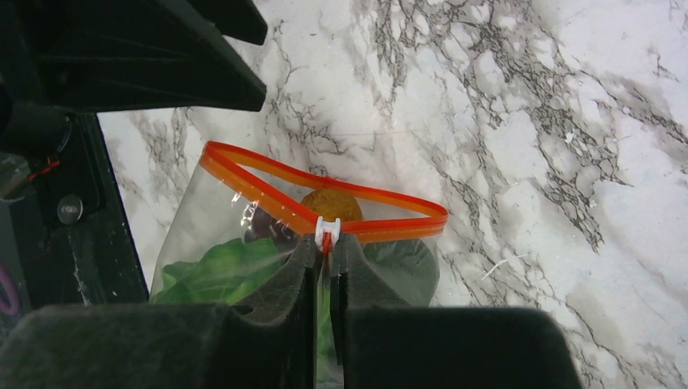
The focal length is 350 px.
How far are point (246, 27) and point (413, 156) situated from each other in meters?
0.174

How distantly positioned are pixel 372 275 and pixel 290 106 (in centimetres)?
26.2

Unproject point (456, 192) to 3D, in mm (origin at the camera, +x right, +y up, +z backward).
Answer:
(91, 4, -292)

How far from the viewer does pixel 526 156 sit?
0.285 m

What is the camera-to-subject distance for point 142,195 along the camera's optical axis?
346 millimetres

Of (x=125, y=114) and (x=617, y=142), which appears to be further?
(x=125, y=114)

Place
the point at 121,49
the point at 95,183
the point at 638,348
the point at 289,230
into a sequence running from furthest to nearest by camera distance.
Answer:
the point at 95,183 → the point at 638,348 → the point at 289,230 → the point at 121,49

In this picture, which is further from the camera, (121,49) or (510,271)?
(510,271)

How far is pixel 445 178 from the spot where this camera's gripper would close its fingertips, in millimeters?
175

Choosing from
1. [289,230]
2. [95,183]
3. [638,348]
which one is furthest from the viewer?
[95,183]

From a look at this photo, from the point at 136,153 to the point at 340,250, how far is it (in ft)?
1.052

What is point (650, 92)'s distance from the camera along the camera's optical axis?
27.4 centimetres

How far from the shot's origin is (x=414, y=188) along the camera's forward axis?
0.299m

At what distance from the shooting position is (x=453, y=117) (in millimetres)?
299

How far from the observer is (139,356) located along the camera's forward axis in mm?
31

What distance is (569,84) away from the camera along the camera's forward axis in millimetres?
285

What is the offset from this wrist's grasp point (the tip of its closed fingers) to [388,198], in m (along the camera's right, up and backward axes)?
(0.041, 0.017, -0.142)

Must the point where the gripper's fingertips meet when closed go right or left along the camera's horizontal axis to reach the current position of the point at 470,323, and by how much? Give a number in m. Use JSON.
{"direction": "right", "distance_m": 0.018}

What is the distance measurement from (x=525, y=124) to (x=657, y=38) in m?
0.121

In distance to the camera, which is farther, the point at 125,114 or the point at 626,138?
the point at 125,114

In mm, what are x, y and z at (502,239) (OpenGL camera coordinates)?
(125, -34, -281)

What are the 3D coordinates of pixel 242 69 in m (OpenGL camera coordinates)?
(-0.042, 0.052, -0.142)

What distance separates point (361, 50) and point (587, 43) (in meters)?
0.188

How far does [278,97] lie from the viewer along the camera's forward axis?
331mm

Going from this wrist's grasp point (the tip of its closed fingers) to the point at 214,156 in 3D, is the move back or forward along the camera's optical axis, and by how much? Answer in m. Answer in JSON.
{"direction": "forward", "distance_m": 0.046}

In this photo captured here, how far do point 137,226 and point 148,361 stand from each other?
0.366m

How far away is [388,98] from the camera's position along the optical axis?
1.022ft
